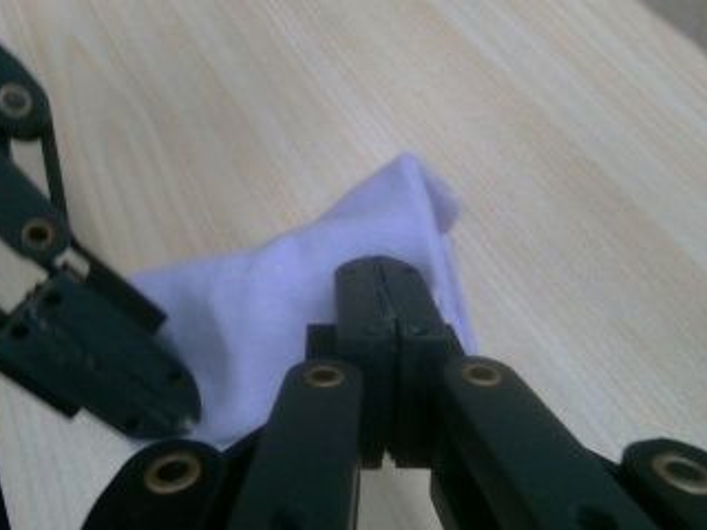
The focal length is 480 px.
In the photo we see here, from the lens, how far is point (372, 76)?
16.6 cm

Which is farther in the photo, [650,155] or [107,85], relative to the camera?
[107,85]

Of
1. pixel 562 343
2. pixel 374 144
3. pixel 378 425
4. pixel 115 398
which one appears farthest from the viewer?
pixel 374 144

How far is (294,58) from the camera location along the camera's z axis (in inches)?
6.77

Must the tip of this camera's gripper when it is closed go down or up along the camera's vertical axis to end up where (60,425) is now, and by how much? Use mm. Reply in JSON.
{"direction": "down", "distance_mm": 39}

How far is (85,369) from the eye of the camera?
0.290 feet

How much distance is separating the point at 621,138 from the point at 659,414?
0.080 meters

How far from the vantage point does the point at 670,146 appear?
0.145 m

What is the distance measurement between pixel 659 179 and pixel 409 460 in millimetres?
120

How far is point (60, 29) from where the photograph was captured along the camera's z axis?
0.189m

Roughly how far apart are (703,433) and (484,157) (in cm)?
9.0

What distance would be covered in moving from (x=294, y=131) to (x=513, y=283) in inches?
3.34

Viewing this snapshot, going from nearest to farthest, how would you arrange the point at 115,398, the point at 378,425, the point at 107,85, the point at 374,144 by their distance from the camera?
the point at 378,425 → the point at 115,398 → the point at 374,144 → the point at 107,85

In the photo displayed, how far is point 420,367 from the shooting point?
2.50 inches

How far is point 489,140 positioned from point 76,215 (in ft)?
0.448

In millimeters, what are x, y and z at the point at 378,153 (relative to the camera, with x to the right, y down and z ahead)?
(8, -36, 154)

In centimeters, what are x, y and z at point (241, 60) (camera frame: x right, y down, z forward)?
(-4.1, -7.5, 17.4)

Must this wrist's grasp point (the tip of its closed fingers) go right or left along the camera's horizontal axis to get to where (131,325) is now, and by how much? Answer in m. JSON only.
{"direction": "left", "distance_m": 0.047}

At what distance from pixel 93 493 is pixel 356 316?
4.01 inches

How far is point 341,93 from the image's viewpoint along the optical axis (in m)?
0.164

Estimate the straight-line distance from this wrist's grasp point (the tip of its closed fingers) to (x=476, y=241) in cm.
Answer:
4.4

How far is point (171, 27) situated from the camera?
0.603 ft

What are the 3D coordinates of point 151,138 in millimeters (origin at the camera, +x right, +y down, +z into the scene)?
(-71, -45, 164)

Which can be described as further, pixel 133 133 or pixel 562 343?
pixel 133 133

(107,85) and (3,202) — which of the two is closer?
(3,202)

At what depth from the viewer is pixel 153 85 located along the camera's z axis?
0.570 ft

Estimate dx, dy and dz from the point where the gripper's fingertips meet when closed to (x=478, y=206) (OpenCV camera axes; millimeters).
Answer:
(34, -24, 31)
